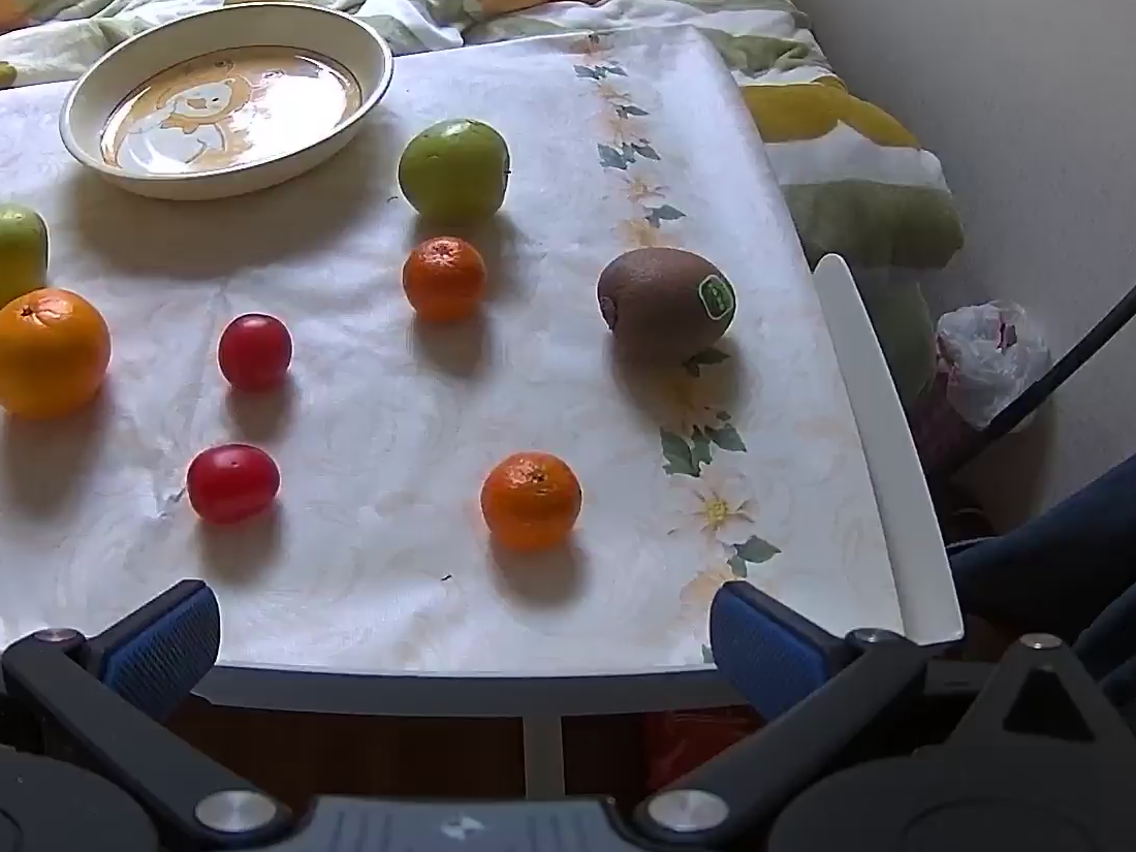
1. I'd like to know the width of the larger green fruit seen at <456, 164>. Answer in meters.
Roughly 0.052 meters.
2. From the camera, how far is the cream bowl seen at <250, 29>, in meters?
Somewhere near 0.458 meters.
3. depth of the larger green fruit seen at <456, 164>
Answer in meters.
The camera is 0.343 meters from the larger green fruit seen at <456, 164>.
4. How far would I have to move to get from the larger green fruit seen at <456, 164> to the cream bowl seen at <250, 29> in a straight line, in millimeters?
Best guess: 228 millimeters.
